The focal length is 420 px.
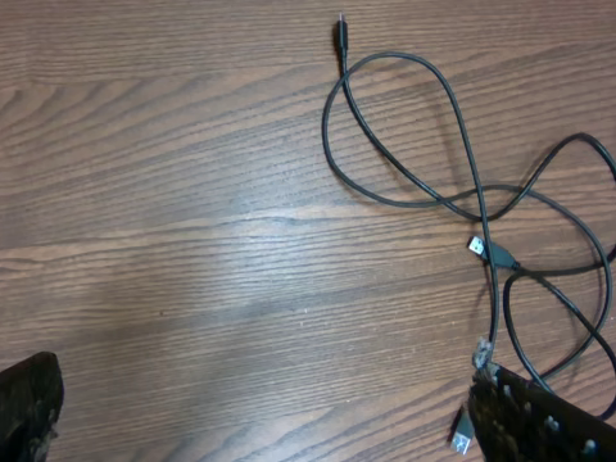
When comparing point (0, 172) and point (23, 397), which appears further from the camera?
point (0, 172)

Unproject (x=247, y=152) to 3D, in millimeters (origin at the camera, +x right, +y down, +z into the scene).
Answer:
(-50, -64, 336)

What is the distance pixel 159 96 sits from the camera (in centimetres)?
32.4

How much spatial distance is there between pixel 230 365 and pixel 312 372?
0.065 meters

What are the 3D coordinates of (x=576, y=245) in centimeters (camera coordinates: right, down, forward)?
(24.4, 1.4, 39.9)

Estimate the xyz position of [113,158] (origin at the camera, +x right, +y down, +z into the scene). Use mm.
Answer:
(-151, -56, 311)

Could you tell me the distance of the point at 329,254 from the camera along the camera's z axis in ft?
1.128

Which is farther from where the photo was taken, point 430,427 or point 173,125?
point 430,427

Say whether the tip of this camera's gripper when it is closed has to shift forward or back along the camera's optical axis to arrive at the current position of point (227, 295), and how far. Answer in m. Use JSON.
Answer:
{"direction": "forward", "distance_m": 0.227}

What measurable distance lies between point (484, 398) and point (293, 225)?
25.4 centimetres

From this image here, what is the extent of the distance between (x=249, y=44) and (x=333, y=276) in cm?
20.5

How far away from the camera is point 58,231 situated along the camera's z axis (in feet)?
0.974

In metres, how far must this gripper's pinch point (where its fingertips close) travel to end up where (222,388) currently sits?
0.243

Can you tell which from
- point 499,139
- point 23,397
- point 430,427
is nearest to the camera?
point 23,397

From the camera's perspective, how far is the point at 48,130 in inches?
11.88

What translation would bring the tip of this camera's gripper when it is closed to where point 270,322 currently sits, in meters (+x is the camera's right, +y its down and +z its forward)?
(-0.021, 0.038, 0.233)

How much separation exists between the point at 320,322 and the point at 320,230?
74mm

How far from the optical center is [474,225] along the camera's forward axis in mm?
377

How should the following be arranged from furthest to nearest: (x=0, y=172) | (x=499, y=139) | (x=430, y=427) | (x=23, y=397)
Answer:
1. (x=499, y=139)
2. (x=430, y=427)
3. (x=0, y=172)
4. (x=23, y=397)

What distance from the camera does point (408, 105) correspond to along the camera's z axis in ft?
1.224

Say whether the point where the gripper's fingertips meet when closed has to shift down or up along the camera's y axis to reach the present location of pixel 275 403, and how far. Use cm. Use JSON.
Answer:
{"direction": "down", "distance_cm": 10.1}

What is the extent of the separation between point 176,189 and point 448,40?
278 mm

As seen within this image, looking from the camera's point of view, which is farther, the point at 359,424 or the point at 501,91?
the point at 501,91

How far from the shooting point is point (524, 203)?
0.390 metres

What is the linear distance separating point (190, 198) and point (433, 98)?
0.754 ft

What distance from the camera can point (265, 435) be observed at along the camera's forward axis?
319 millimetres

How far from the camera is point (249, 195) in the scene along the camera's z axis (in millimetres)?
333
